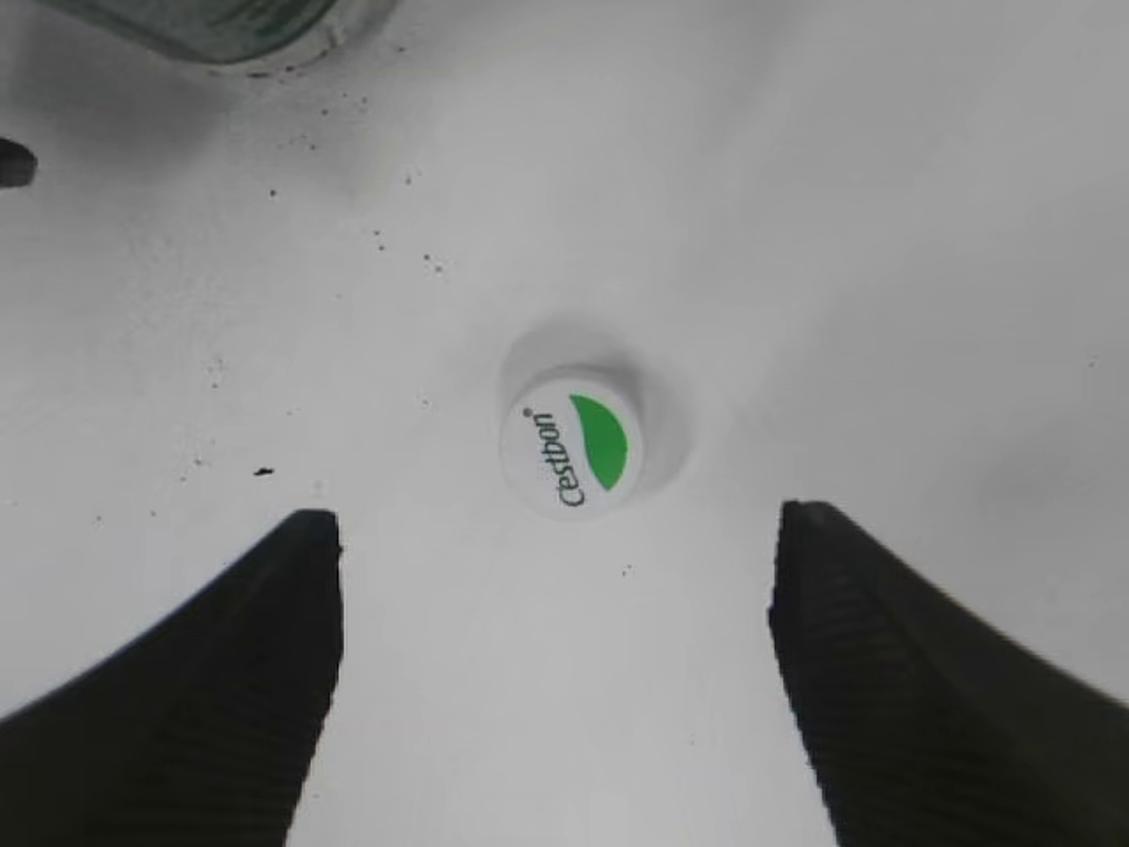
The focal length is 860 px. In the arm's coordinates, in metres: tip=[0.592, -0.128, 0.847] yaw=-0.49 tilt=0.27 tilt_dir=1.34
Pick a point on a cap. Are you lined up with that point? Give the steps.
Cap: pixel (574, 440)
Going straight down, the gripper lands at: (574, 471)
Offset right in the picture ~ 0.000 m
Offset up in the picture ~ 0.007 m
Picture right, in the arm's axes = (cos(yaw), sin(yaw)) = (cos(-0.49), sin(-0.49)) = (0.882, -0.471)
Picture up, in the arm's axes = (-sin(yaw), cos(yaw)) = (0.471, 0.882)
Move = offset right * picture right + offset up * picture up = 0.000 * (0.882, -0.471) + 0.007 * (0.471, 0.882) = (0.003, 0.006) m
New position = tip + move = (0.592, -0.128) + (0.003, 0.006) = (0.595, -0.122) m
Distance to move = sqrt(0.003**2 + 0.006**2) = 0.007 m
Lined up (within 0.02 m)? 0.007 < 0.02, so yes
